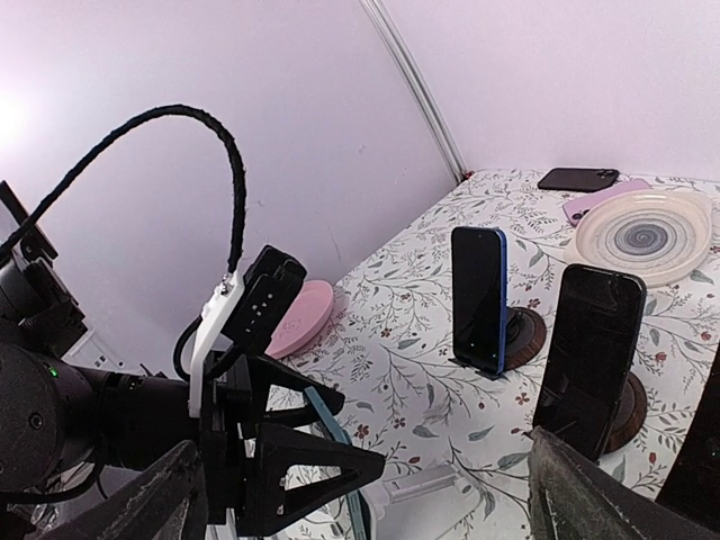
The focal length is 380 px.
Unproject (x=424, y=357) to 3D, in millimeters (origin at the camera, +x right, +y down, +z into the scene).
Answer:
(76, 109, 453)

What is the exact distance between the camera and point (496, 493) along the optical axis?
0.267 meters

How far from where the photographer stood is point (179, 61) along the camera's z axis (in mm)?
589

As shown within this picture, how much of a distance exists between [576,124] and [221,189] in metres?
0.656

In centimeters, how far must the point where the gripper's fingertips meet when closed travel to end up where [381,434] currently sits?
31.8

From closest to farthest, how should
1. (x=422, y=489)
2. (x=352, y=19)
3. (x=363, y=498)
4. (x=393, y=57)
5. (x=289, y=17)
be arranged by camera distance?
(x=363, y=498) < (x=422, y=489) < (x=289, y=17) < (x=352, y=19) < (x=393, y=57)

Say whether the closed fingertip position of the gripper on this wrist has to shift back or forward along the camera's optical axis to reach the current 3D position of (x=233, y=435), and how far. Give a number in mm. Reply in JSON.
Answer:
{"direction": "forward", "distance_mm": 83}

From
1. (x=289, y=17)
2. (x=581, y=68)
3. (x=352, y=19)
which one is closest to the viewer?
(x=581, y=68)

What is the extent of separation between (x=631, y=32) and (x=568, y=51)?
119mm

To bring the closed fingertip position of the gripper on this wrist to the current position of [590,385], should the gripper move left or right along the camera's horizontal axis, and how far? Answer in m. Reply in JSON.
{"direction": "right", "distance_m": 0.165}

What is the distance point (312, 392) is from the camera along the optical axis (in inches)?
9.82

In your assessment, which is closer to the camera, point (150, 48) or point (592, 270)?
point (592, 270)

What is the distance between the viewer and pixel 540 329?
0.382 metres

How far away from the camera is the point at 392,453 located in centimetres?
35.7

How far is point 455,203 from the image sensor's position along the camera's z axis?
76.8 centimetres

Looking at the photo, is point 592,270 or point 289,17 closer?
point 592,270

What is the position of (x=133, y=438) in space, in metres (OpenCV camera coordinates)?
(-0.116, 0.086, 0.157)

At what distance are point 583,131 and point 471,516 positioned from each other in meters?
0.601

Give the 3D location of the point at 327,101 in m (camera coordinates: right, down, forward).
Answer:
(-0.070, -0.341, 0.738)

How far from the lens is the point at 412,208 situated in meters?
0.880

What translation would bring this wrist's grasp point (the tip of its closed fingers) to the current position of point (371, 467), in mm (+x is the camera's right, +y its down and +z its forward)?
(4, 58, 98)

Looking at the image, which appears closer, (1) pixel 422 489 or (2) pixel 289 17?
(1) pixel 422 489

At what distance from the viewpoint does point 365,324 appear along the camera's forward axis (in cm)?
57.7

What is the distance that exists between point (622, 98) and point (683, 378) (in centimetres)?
42.7

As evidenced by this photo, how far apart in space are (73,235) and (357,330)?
1.793ft

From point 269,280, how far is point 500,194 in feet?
2.040

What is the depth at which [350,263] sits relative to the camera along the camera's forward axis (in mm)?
838
